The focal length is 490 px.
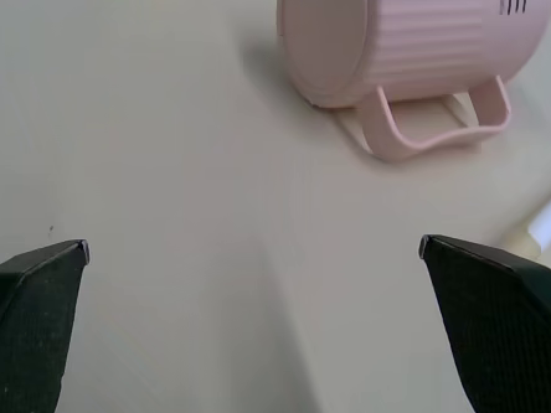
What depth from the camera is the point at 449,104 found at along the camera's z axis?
258 mm

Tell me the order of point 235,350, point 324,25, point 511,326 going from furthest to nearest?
1. point 324,25
2. point 235,350
3. point 511,326

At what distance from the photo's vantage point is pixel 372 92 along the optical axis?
0.20m

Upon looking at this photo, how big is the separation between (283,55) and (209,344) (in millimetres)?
142

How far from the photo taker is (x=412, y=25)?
0.18 meters

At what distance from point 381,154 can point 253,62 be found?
8.5 centimetres

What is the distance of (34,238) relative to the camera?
15.4 cm

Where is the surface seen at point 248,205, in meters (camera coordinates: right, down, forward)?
(-0.010, 0.000, 0.186)

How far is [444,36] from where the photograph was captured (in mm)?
191

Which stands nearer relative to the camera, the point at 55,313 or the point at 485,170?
the point at 55,313

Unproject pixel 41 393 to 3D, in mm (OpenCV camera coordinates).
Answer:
(-37, 29, 73)

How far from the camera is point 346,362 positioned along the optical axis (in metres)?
0.15

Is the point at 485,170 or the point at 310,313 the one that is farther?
the point at 485,170

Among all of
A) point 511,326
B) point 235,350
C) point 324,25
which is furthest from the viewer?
point 324,25

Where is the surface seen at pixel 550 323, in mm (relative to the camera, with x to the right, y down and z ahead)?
(36, 15, 67)

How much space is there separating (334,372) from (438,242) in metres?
0.07

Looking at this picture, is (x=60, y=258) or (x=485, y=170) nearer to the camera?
(x=60, y=258)

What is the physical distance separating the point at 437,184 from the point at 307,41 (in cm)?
8.4

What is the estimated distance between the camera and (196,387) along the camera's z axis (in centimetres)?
13.5

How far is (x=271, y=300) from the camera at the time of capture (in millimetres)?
160

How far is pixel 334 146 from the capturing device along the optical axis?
0.22 metres

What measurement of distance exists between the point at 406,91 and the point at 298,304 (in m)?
0.10

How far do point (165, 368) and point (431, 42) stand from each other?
0.494 feet
